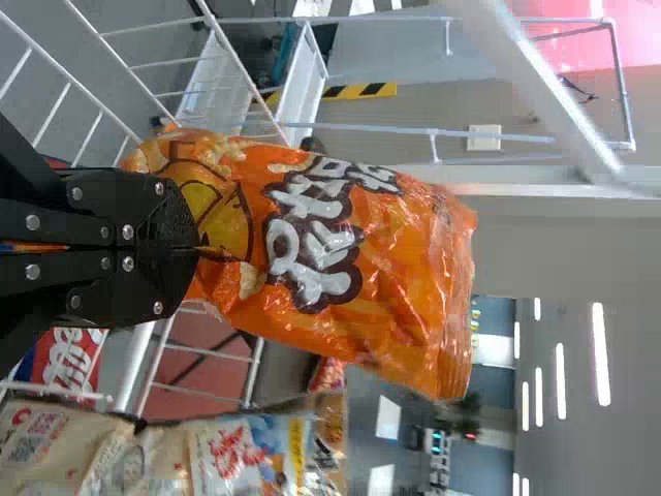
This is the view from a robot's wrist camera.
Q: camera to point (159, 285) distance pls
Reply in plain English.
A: Along the camera's viewing axis, point (159, 285) is 159 mm out.
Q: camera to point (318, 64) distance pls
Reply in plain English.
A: Along the camera's viewing axis, point (318, 64) is 1773 mm out.
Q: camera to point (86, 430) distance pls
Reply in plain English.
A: Along the camera's viewing axis, point (86, 430) is 196 mm out.
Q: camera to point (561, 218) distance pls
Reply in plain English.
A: Along the camera's viewing axis, point (561, 218) is 1364 mm out.
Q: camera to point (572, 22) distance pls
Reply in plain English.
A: Along the camera's viewing axis, point (572, 22) is 1492 mm out.
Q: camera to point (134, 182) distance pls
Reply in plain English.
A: Along the camera's viewing axis, point (134, 182) is 145 mm out.
